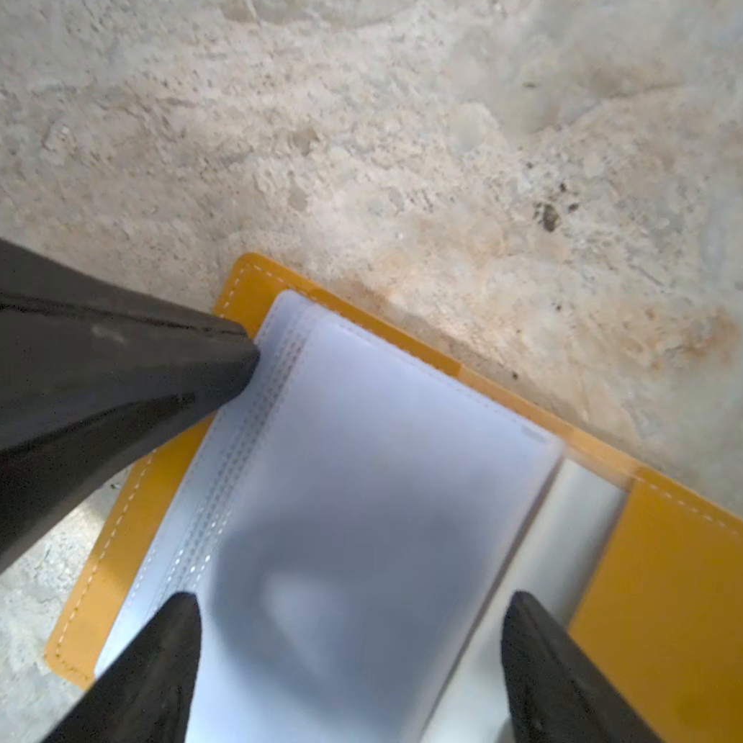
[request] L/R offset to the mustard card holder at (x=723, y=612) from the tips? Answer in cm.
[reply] 8.5cm to the right
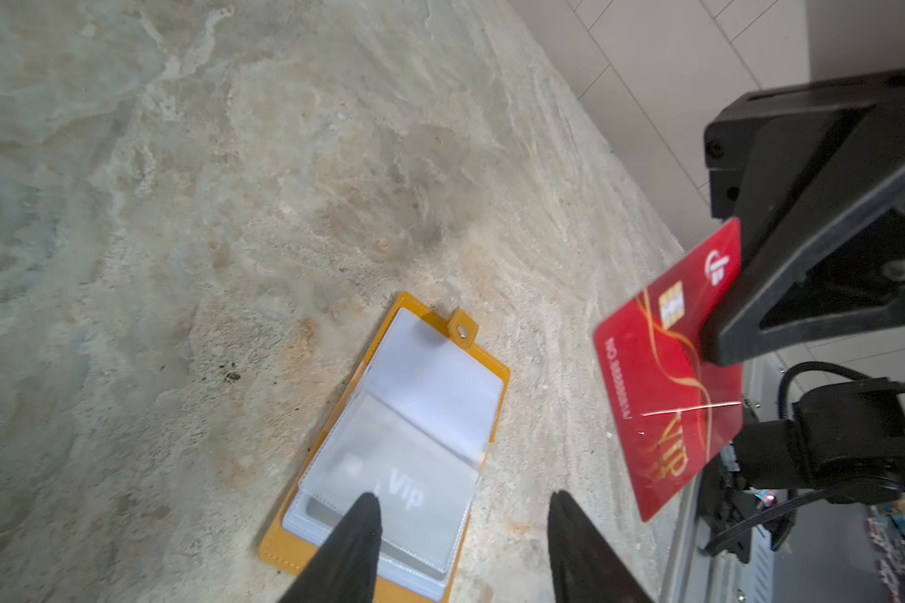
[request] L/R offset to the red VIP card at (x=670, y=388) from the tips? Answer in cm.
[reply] 6.4cm to the right
